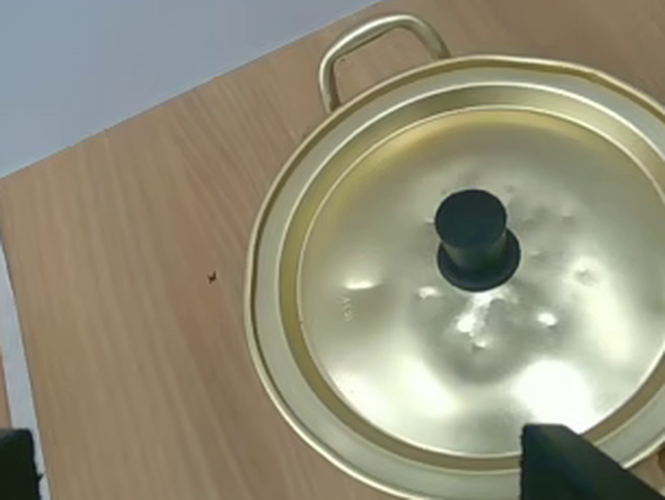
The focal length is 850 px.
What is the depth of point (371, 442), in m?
0.28
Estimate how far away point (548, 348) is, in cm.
27.3
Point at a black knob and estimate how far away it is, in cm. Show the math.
Location: (480, 252)
Endpoints: (472, 191), (483, 289)
Size in the image = sqrt((483 - 472)**2 + (289 - 191)**2) = 99 px
Physical size ~ 3.3 cm
Distance from the camera = focal length * physical size / size in the image = 850 * 3.3 / 99 = 28.3 cm
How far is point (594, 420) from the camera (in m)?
0.26
